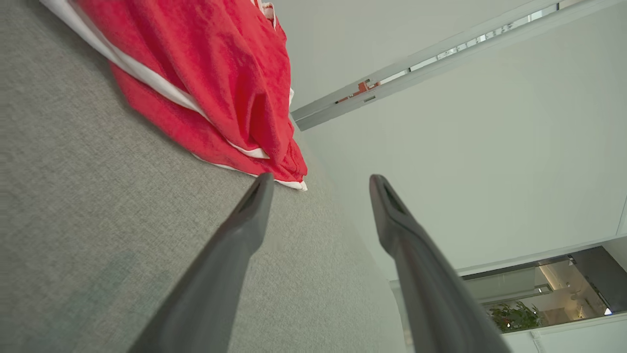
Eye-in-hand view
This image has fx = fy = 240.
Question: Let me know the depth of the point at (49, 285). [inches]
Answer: 4.1

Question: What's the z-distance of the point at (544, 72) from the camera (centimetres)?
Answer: 61.5

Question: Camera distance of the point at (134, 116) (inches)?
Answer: 6.4

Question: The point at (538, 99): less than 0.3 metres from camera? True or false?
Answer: false

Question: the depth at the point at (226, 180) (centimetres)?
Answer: 21.7

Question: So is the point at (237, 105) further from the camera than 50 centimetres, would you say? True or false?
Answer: false

